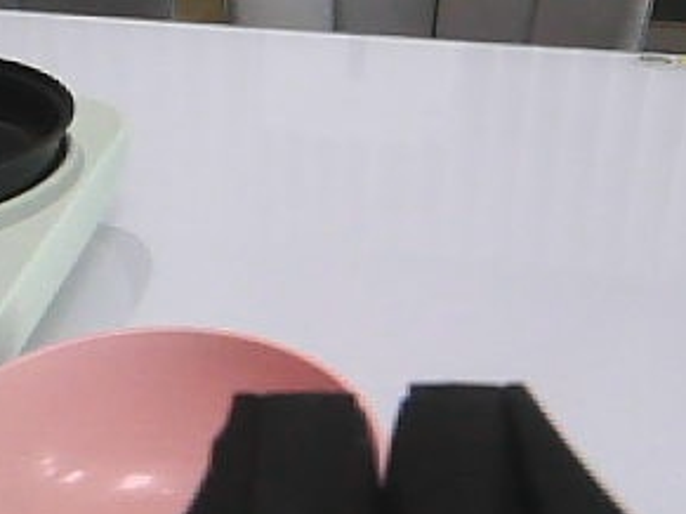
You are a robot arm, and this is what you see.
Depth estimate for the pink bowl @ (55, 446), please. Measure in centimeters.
37.2 cm.

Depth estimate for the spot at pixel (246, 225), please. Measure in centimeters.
59.8 cm.

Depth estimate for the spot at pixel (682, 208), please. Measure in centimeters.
64.5 cm.

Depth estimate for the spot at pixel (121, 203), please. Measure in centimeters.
61.2 cm.

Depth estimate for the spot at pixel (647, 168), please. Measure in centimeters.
69.3 cm.

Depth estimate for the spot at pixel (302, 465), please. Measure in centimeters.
9.6 cm.

